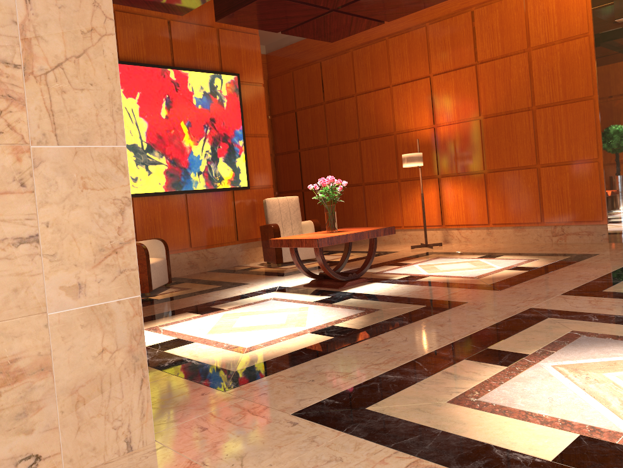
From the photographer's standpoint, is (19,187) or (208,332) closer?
(19,187)

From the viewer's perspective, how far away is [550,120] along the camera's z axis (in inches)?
294

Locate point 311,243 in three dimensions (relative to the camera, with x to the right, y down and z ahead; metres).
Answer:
(0.00, 0.08, 5.26)

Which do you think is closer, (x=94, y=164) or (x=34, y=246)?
(x=34, y=246)

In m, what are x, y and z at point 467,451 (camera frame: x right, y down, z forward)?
(0.54, 0.75, 1.97)

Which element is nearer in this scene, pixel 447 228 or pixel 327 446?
pixel 327 446

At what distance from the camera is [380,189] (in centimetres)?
972

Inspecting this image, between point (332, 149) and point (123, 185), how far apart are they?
846cm

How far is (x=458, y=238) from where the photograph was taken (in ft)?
28.8

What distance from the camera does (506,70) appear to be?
25.7 feet

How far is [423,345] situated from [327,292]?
7.08 ft

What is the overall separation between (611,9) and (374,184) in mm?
4422

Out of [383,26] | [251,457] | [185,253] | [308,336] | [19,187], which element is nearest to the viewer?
[19,187]

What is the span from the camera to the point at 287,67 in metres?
11.1

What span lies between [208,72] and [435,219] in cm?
418

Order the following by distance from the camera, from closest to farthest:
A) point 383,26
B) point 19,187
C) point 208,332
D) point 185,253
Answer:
point 19,187, point 208,332, point 185,253, point 383,26

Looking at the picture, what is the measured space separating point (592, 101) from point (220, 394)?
6.38 metres

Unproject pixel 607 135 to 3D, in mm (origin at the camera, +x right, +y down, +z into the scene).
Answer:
(3746, -1248, 7029)

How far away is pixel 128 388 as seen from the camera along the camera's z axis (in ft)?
7.23

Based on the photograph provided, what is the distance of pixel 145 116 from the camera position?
7255 millimetres

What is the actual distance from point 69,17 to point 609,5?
693 cm

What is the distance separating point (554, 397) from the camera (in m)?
2.38

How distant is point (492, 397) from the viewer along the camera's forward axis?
2438 millimetres
